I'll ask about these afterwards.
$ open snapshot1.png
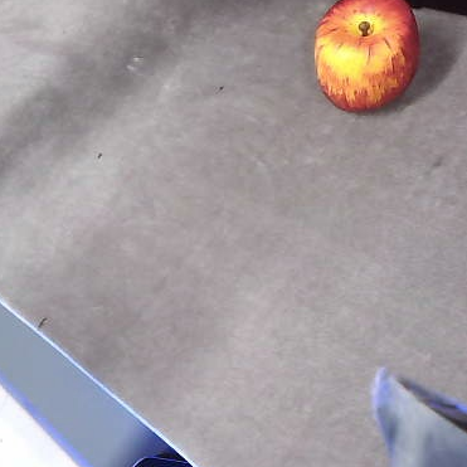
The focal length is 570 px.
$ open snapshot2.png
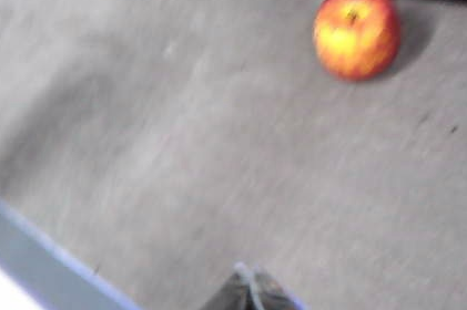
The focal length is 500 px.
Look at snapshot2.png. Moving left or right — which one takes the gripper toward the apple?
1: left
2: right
2
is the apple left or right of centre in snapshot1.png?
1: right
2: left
1
